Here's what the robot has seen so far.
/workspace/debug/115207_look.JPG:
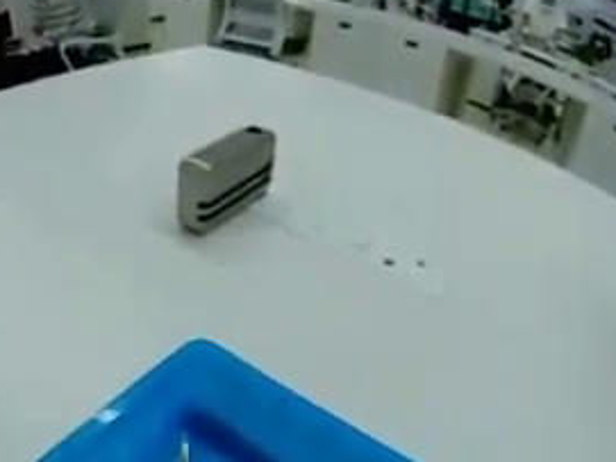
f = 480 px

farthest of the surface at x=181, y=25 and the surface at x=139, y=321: The surface at x=181, y=25.
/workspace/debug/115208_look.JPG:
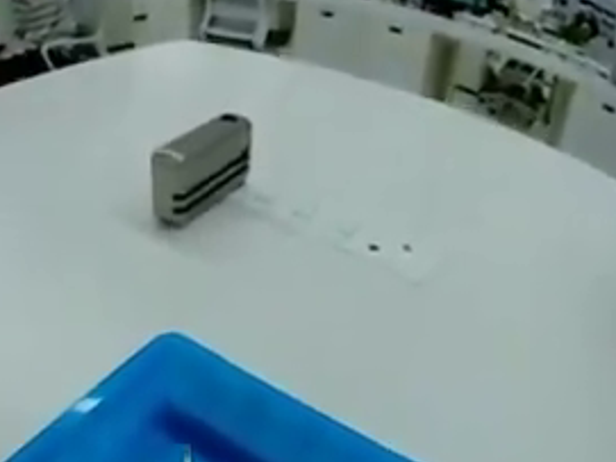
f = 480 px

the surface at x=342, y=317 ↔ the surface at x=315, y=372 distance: 6cm.
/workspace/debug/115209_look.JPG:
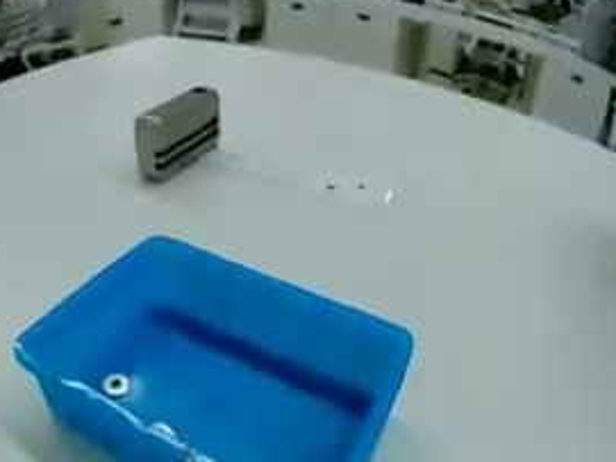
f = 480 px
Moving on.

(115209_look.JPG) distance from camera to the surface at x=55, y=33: 198cm.
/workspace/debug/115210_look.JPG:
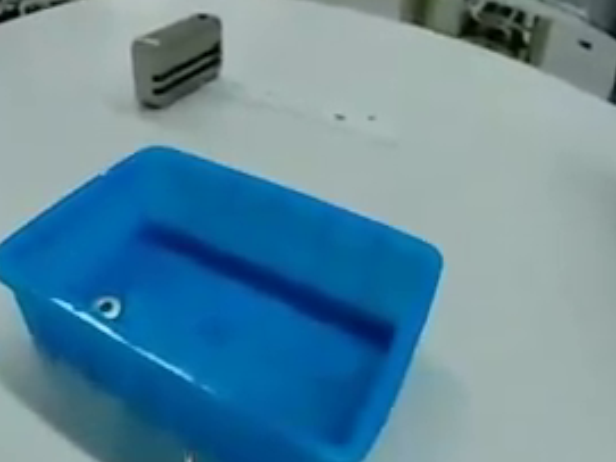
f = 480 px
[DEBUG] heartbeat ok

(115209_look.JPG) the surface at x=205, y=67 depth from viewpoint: 85cm.
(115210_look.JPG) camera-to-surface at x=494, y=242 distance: 33cm.
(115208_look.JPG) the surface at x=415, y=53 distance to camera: 234cm.
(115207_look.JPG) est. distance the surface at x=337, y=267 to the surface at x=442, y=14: 530cm.
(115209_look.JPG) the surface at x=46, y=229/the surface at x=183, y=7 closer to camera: The surface at x=46, y=229.
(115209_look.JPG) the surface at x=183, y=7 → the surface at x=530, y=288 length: 293cm.
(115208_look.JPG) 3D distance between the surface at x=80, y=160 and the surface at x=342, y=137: 33cm.
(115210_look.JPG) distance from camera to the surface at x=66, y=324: 16cm.
